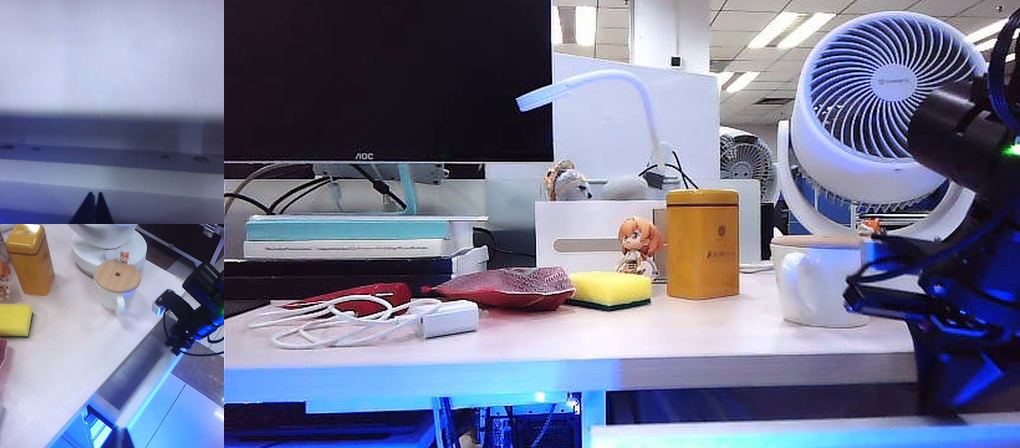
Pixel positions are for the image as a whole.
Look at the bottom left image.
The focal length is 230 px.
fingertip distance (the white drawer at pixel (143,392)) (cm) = 40.0
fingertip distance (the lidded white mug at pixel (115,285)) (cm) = 43.5
